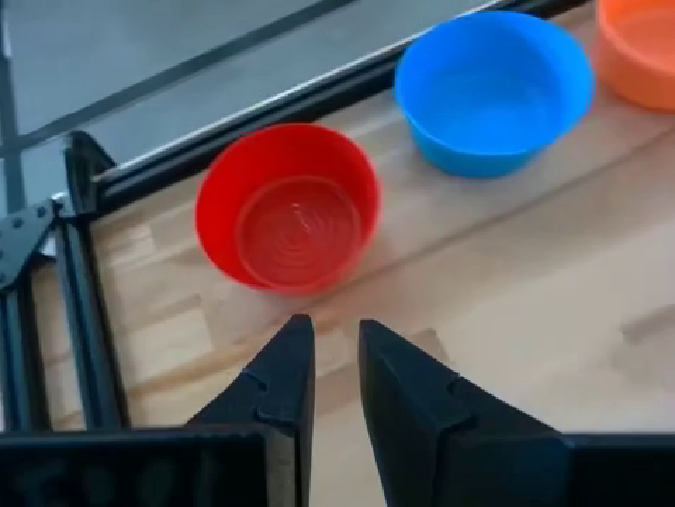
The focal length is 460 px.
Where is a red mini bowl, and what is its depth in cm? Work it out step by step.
Pixel: (286, 213)
Edge pixels: (287, 124), (287, 292)
Span in the image = 292 - 124 = 168 px
Physical span ≈ 11.3 cm
Depth = focal length · physical span / span in the image = 460 · 11.3 / 168 = 30.9 cm
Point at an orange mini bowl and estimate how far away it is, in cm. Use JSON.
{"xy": [670, 41], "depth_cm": 32.6}
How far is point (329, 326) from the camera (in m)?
0.300
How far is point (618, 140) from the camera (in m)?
0.311
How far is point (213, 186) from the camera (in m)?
0.309
